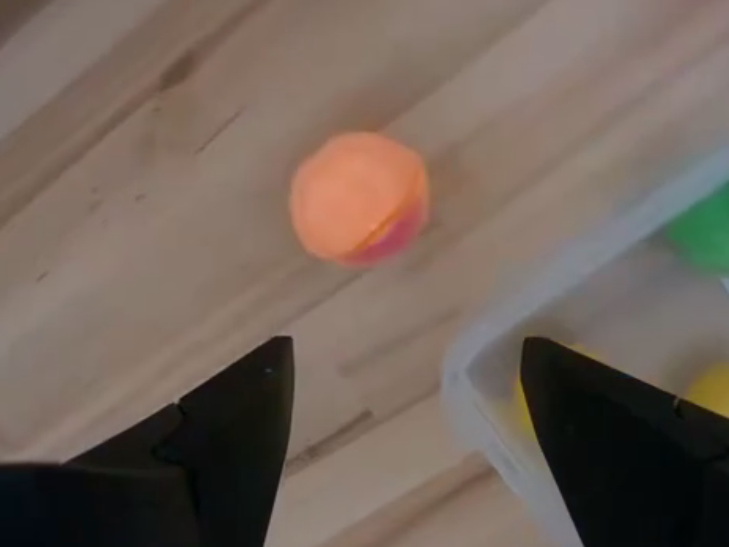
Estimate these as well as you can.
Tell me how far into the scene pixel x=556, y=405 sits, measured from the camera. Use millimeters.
Looks like 91 mm.
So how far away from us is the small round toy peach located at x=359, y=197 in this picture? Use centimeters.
Approximately 18.2 cm.
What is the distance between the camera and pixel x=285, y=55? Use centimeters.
Pixel x=285, y=55 sits about 20.6 cm away.
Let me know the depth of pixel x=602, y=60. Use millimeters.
Pixel x=602, y=60 sits about 208 mm away.
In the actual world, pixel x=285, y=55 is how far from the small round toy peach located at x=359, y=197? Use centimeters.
Roughly 7.2 cm.
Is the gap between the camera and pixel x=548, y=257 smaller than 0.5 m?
yes
